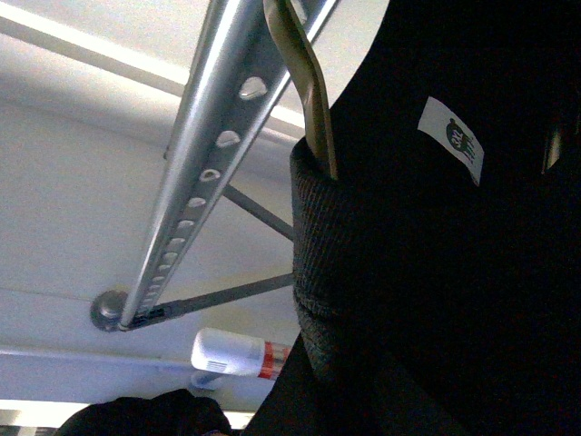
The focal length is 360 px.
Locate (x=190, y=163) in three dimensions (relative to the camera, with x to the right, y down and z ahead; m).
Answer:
(-0.075, -0.044, 0.270)

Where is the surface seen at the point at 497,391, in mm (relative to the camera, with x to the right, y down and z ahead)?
(50, 41, 87)

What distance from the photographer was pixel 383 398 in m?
0.064

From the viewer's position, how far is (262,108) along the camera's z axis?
0.801 feet

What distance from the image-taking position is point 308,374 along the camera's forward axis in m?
0.066

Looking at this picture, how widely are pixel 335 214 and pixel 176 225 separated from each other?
33.8 cm

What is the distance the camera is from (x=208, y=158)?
10.80 inches

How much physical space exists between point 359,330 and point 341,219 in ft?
0.072

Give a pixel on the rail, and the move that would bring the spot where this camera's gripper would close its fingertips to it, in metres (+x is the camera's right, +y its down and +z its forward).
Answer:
(213, 154), offset (-0.066, -0.074, 0.173)

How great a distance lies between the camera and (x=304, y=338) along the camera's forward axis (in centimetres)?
7.2

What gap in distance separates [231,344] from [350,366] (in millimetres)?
819

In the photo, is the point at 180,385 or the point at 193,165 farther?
the point at 180,385

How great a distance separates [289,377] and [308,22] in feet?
0.579

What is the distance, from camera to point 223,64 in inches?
7.47

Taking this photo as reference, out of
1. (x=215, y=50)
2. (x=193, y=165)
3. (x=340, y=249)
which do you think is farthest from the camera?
(x=193, y=165)

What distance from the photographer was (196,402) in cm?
86.0

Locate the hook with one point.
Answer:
[304, 82]

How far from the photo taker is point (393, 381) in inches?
2.64

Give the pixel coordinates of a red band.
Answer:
[270,360]

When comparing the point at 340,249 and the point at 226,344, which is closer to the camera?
the point at 340,249
